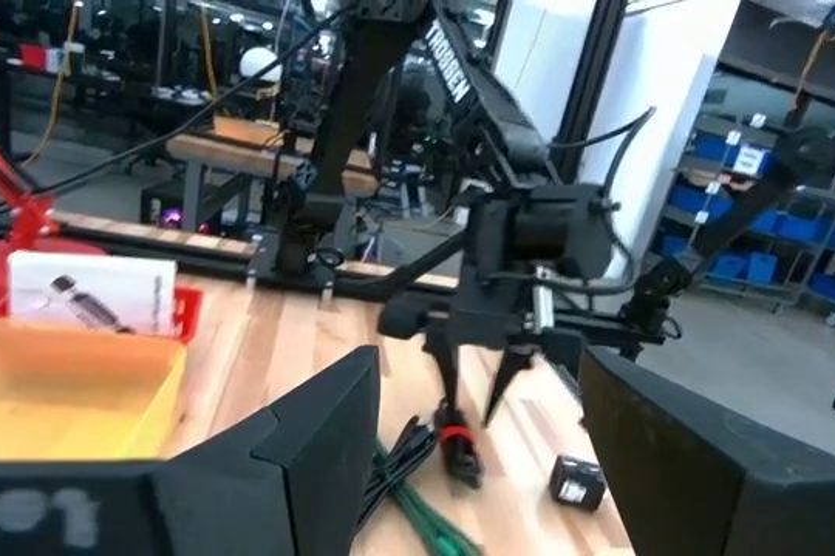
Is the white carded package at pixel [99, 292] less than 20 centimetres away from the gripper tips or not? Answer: no
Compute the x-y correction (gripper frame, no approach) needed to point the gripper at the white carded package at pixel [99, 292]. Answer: 29.8 centimetres left, 9.6 centimetres down
